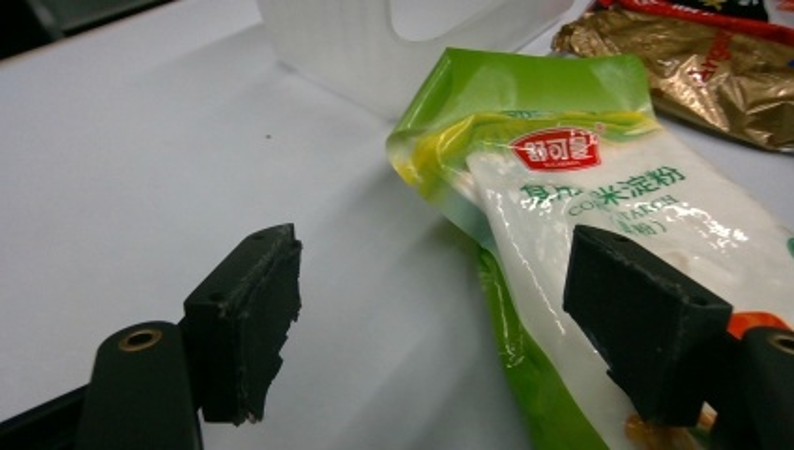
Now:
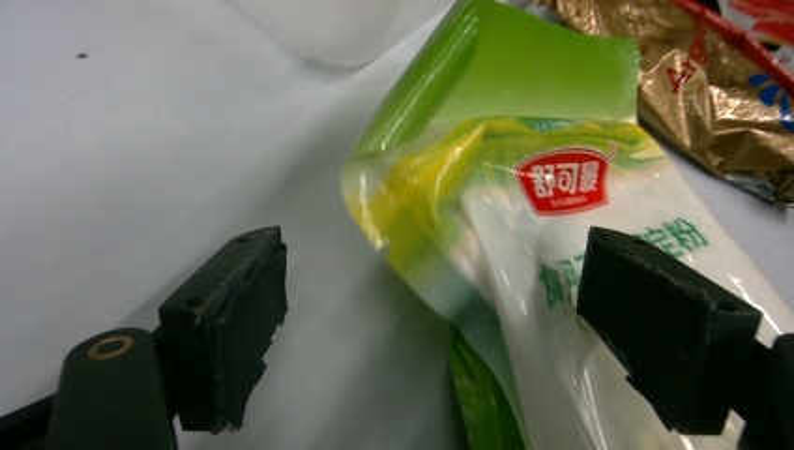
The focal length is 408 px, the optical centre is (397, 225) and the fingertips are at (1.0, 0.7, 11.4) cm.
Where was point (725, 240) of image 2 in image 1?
[707, 175]
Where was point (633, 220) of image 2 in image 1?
[622, 173]
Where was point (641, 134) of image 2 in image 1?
[638, 118]
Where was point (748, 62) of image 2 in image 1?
[789, 50]
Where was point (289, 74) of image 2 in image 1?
[378, 129]
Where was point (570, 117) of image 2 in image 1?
[555, 109]
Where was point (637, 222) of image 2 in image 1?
[625, 174]
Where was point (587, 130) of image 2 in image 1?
[569, 116]
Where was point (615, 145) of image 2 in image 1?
[602, 125]
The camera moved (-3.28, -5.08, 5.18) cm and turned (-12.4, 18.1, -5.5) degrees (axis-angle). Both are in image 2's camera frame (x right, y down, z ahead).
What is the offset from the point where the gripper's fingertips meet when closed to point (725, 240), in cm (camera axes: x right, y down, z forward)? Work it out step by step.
Match in image 1: (707, 175)
Lens distortion: small
Corrected for the turn = (707, 175) rotated by (12.4, -18.1, 5.5) degrees = (553, 118)
Parallax in x = 553 - 725 = -172 px
Pixels from centre = 553 - 397 = 156 px
Depth = (focal length * move right - pixels from centre * move ahead) / parallax = (408 * (-3.28) - 156 * 5.18) / (-172) = (-1338.24 - 808.08) / (-172) = -2146.32 / (-172) = 12.5 cm
Right of the camera ~ 10.2 cm
Down from the camera ~ 0.5 cm
Offset = (right, down, depth) - fingertips = (10.2, 0.5, 12.5) - (1.0, 0.7, 11.4) = (9.2, -0.2, 1.1) cm
Between the fingers? no
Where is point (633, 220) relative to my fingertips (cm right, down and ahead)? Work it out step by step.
Match in image 1: (622, 173)
Lens distortion: small
Corrected for the turn = (622, 173) rotated by (12.4, -18.1, 5.5) degrees = (488, 105)
Parallax in x = 488 - 633 = -145 px
Pixels from centre = 488 - 397 = 91 px
Depth = (focal length * move right - pixels from centre * move ahead) / parallax = (408 * (-3.28) - 91 * 5.18) / (-145) = (-1338.24 - 471.38) / (-145) = -1809.62 / (-145) = 12.5 cm
Right of the camera = (x - centre x) * depth / focal length = (633 - 397) * 12.5 / 408 = 7.2 cm
Down from the camera = (y - centre y) * depth / focal length = (220 - 225) * 12.5 / 408 = -0.2 cm
Offset = (right, down, depth) - fingertips = (7.2, -0.2, 12.5) - (1.0, 0.7, 11.4) = (6.2, -0.9, 1.1) cm
Between the fingers? no
